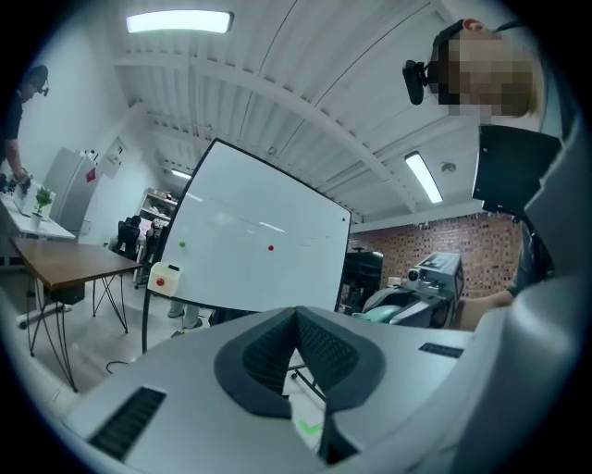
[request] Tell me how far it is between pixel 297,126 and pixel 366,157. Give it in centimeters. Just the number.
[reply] 129.0
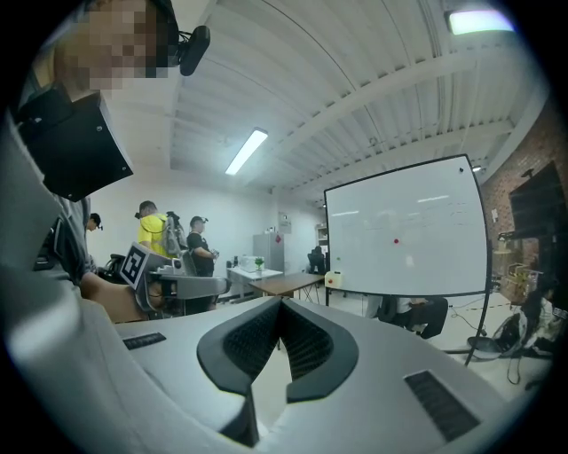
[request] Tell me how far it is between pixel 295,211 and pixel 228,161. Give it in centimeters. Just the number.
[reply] 287.4
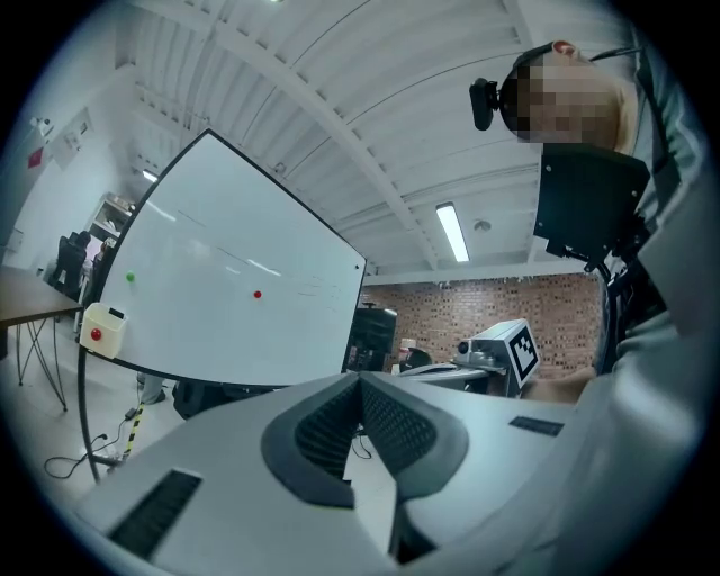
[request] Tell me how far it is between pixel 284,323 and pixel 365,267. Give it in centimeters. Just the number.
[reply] 86.1
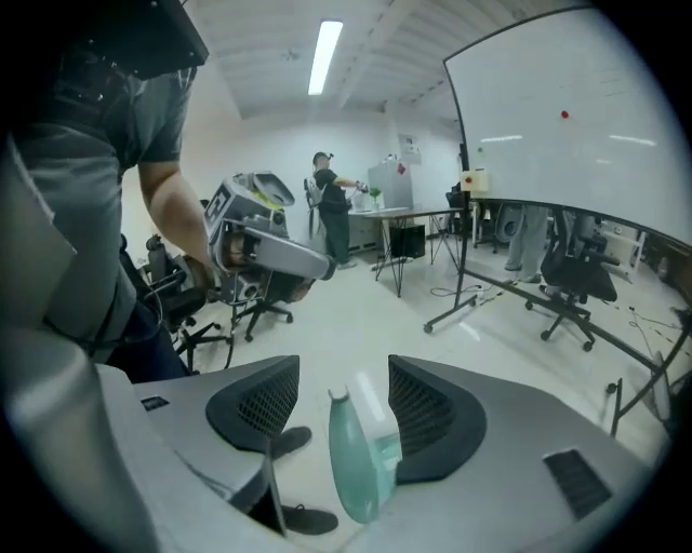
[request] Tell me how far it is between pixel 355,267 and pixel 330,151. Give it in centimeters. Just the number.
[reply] 238.3
